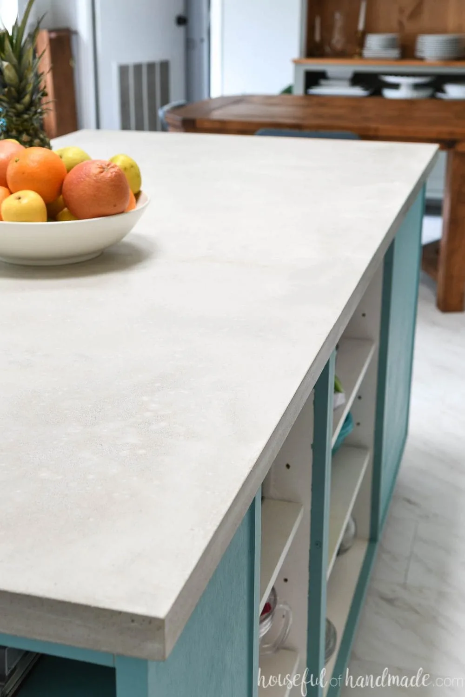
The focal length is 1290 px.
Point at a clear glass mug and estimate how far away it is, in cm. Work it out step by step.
Pixel: (269, 621)
Endpoints: (270, 652), (274, 588)
Span in pixels = sqrt((274 - 270)^2 + (652 - 588)^2) = 64 px
Real span ≈ 10.6 cm
Depth = focal length * real span / span in pixels = 1290 * 10.6 / 64 = 213.7 cm
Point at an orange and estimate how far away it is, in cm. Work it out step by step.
Pixel: (96, 189)
Endpoints: (63, 190), (129, 189)
Span in pixels = sqrt((129 - 63)^2 + (190 - 189)^2) = 66 px
Real span ≈ 10.6 cm
Depth = focal length * real span / span in pixels = 1290 * 10.6 / 66 = 207.2 cm
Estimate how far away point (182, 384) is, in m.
1.711
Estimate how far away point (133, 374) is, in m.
1.734
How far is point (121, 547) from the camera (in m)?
1.463
